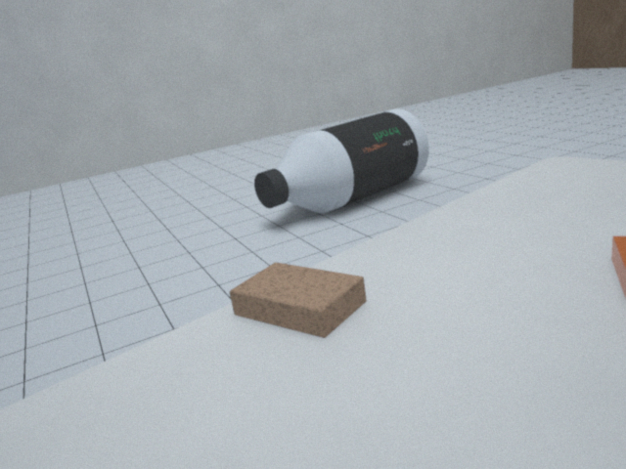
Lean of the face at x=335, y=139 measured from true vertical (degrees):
56 degrees
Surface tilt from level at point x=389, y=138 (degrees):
59 degrees
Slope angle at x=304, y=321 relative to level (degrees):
90 degrees
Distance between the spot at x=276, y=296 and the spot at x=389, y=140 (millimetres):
230mm
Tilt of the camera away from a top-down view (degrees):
70 degrees
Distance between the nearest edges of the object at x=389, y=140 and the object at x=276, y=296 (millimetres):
99mm
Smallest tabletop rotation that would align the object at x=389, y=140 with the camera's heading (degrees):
53 degrees
